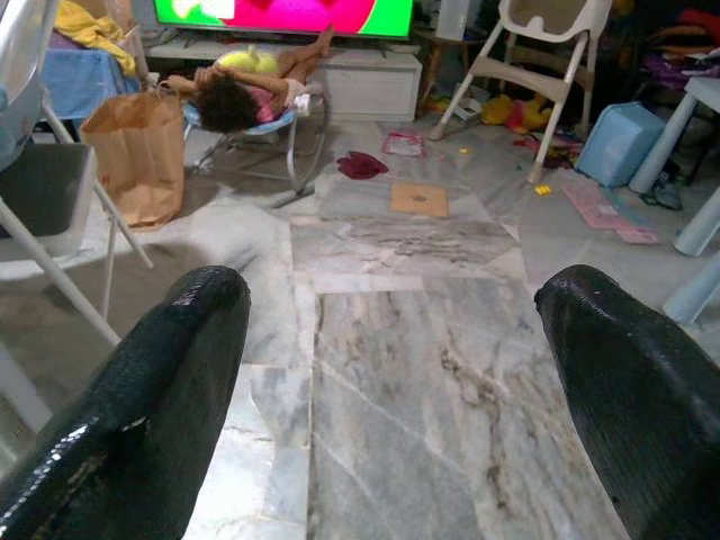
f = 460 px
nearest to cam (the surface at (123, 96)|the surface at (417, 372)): the surface at (417, 372)
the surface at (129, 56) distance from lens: 1.5m
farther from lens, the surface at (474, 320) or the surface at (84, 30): the surface at (84, 30)
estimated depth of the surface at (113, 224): 1.1m
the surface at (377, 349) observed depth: 1.1m
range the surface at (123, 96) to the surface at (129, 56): 0.3m
